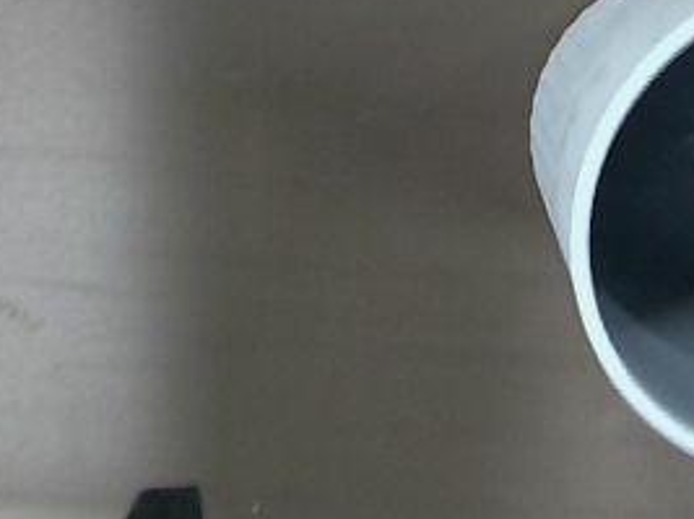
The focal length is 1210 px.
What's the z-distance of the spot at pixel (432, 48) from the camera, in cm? I'd say 27.9 cm.
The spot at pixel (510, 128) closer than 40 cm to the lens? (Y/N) Y
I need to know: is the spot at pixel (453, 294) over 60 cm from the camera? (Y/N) N
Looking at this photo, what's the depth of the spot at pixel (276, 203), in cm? Estimated at 29.3 cm.
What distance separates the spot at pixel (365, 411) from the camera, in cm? Somewhere near 30.7 cm.
